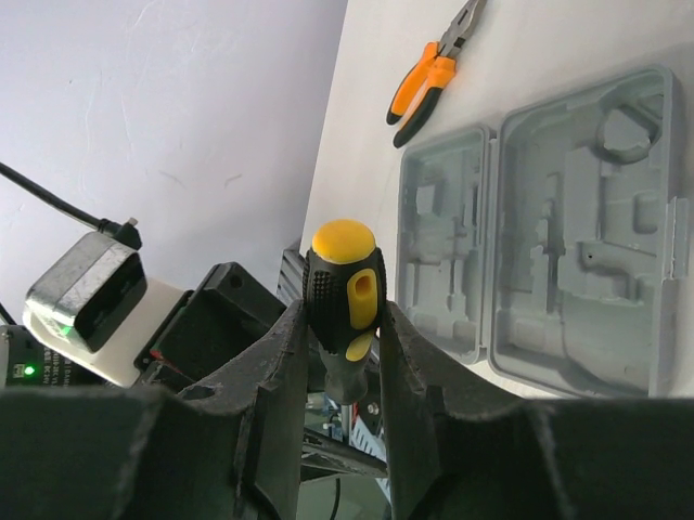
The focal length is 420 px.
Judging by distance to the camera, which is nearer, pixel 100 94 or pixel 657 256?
pixel 657 256

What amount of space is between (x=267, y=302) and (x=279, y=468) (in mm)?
181

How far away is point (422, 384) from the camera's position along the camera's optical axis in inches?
3.06

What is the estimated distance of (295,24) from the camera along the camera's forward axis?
0.657m

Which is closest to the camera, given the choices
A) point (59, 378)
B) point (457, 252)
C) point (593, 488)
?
point (593, 488)

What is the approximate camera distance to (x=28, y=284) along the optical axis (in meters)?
0.643

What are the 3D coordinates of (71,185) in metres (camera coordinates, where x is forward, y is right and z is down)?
(0.612, -0.408, -0.108)

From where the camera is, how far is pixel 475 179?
0.364 metres

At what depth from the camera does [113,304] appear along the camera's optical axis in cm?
19.9

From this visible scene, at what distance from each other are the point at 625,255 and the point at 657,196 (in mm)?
38

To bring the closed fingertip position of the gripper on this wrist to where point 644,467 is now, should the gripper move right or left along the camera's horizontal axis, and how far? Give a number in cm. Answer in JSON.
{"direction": "right", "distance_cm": 2.3}

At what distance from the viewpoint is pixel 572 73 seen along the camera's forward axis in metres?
0.300

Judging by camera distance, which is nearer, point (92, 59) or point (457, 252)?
point (457, 252)

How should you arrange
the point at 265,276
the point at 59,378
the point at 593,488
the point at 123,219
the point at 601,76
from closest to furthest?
the point at 593,488, the point at 59,378, the point at 601,76, the point at 123,219, the point at 265,276

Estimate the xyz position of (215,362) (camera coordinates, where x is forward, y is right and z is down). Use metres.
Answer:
(0.229, -0.073, 0.056)

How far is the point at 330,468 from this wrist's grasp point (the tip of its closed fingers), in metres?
0.109

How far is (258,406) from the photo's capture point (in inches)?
2.52

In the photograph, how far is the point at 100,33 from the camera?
1.831ft

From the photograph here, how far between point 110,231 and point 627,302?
0.287 m

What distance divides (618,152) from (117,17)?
0.619 m

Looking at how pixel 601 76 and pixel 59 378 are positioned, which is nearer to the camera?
pixel 59 378

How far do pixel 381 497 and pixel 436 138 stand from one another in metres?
0.400

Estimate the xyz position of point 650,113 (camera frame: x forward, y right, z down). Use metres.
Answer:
(0.246, 0.176, -0.086)

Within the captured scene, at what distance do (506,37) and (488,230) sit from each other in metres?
0.167

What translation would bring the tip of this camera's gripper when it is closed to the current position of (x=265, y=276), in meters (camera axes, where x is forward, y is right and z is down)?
(0.660, -0.161, 0.016)

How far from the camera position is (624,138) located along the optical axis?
25.6 cm

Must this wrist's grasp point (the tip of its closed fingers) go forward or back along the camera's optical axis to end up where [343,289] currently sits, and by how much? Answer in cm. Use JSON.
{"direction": "back", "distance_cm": 2.2}
